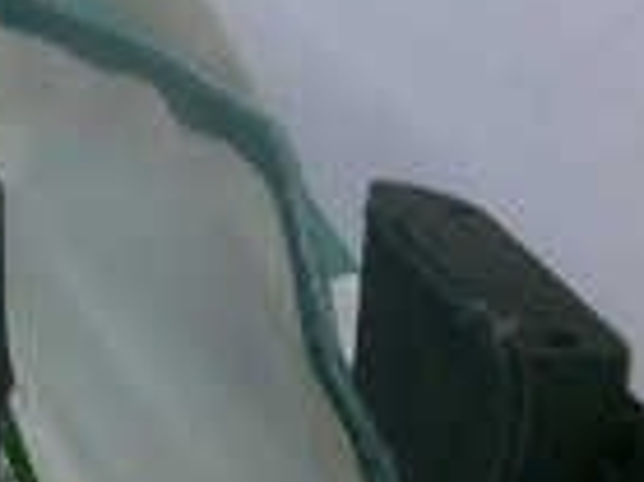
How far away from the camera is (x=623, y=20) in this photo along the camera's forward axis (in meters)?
0.343

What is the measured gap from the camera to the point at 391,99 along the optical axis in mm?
317

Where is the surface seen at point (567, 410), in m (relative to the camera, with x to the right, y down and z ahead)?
(0.017, 0.012, 0.077)

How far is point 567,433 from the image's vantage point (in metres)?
0.077

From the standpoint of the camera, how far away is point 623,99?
329 millimetres

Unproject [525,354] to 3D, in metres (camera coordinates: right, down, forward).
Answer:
(0.014, 0.008, 0.076)

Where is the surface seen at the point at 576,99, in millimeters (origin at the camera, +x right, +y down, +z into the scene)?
(74, -43, 327)

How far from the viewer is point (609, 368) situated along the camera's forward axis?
0.252ft

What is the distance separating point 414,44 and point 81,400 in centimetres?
17.1

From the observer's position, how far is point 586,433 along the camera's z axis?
3.06 inches

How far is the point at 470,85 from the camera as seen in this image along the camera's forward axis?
32.3 cm

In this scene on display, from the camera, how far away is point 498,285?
85 mm

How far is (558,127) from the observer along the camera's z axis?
1.054 ft

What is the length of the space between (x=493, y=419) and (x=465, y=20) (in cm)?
27.0
